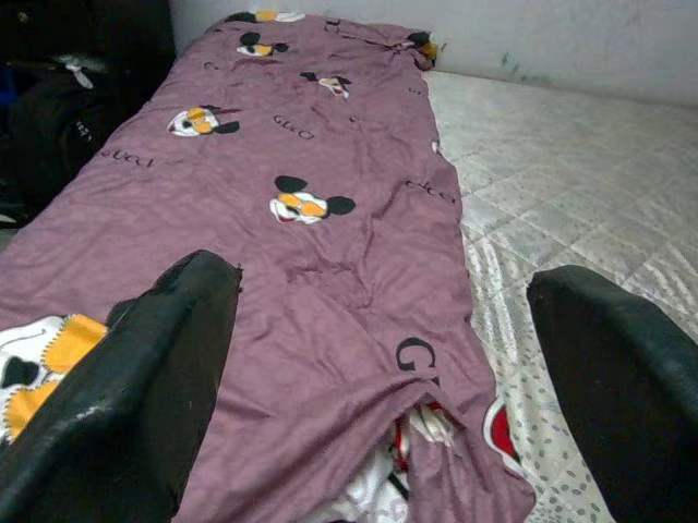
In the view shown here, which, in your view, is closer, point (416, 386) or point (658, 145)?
point (416, 386)

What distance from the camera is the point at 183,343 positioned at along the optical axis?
0.226ft

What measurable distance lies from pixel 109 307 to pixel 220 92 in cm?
61.3

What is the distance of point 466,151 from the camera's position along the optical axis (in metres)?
0.946

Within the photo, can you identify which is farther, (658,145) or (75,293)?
(658,145)

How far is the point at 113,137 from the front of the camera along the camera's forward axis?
0.820 m

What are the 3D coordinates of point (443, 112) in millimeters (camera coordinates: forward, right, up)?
(1090, 227, 360)

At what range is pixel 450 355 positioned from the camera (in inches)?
19.15

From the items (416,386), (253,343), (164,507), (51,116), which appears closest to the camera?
(164,507)

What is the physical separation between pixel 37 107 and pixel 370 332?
0.911 metres

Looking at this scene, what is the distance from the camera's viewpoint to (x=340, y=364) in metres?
0.483

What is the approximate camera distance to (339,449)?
1.147 feet

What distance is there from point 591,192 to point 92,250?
875 millimetres

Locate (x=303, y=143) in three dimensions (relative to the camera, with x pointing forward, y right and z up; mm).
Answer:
(849, -89, 222)

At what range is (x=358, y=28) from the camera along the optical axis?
124.8 centimetres

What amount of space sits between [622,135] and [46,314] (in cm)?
125.4

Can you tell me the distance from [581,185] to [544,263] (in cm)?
30.3

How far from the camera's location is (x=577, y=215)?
0.808 m

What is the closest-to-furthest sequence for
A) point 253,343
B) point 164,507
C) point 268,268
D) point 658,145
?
point 164,507 < point 253,343 < point 268,268 < point 658,145

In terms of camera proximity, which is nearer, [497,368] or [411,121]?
[497,368]

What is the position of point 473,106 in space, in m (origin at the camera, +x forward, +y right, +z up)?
(1.152, 0.319, 0.398)

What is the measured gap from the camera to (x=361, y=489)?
13.78 inches

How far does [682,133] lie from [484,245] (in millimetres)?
872
